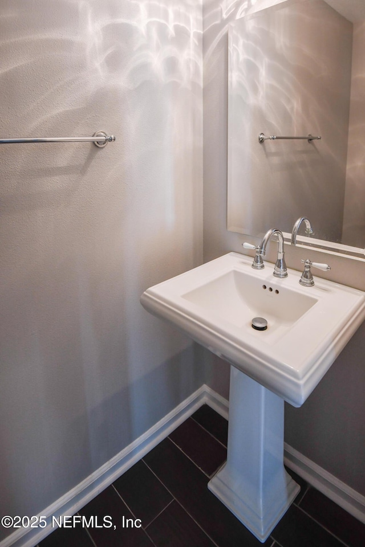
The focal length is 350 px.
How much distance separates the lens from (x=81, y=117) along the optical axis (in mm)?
1125

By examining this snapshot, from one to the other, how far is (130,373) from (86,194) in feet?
2.52

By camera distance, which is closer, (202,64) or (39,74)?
(39,74)

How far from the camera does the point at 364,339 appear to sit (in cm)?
122

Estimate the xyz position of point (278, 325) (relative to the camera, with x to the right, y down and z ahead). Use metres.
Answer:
(0.34, 0.18, 1.27)

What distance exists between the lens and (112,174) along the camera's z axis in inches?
49.3

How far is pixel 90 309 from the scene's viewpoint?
131cm

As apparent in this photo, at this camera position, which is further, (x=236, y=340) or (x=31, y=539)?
(x=31, y=539)

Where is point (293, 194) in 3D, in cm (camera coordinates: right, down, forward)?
(41, -29, 132)

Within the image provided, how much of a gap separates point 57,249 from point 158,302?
1.23 feet

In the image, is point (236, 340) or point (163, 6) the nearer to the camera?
point (236, 340)

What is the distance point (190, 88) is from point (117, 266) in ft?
2.58

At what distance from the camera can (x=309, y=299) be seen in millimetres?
1164

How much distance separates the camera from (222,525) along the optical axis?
4.43 feet

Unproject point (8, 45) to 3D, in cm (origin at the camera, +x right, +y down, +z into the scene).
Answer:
(-46, -61, 94)

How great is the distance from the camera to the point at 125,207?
4.35 ft

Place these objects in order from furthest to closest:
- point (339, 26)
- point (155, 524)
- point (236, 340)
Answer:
point (155, 524)
point (339, 26)
point (236, 340)

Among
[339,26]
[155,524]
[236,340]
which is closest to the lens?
[236,340]

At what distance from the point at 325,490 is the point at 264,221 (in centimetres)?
113

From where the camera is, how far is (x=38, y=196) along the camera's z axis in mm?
1085

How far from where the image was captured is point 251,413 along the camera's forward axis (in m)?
1.28

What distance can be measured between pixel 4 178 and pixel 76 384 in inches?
30.2

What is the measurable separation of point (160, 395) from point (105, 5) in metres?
1.54
